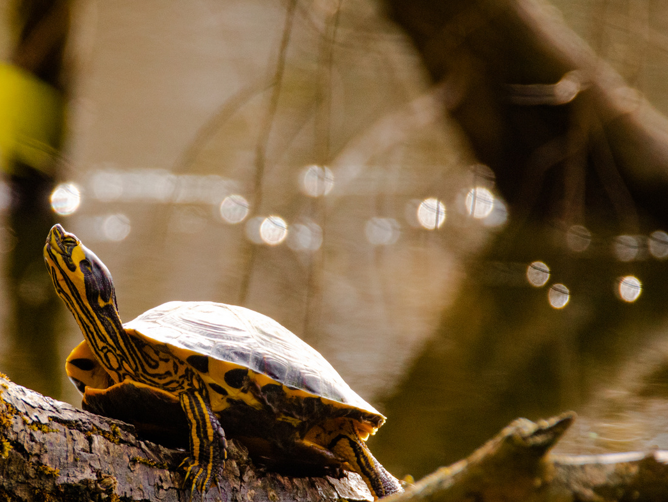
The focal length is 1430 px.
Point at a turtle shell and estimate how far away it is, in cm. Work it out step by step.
Location: (248, 347)
Edges: (149, 309), (382, 417)
Size in pixels = √((382 - 149)² + (417 - 309)²) = 257 px
Real size ≈ 18.0 cm
Distance from the camera = focal length × real size / size in pixels = 1430 × 18.0 / 257 = 100.2 cm
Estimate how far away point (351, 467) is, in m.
1.030
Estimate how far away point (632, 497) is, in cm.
69.4
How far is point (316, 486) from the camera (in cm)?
101.8
